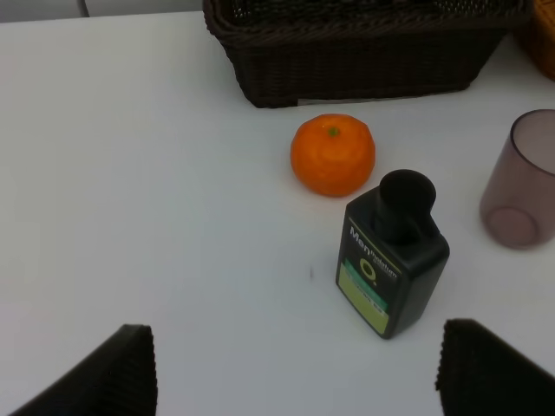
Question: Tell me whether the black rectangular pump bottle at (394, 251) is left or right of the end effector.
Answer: Should be right.

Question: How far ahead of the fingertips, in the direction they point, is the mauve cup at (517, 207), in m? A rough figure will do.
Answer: Around 0.26m to go.

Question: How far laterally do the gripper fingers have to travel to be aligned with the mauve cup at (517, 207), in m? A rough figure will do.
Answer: Something like 0.17m to the right.

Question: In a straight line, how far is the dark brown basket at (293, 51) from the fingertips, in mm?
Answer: approx 388mm

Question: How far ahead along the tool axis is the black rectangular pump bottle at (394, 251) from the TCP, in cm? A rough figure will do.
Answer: The black rectangular pump bottle at (394, 251): 18cm.

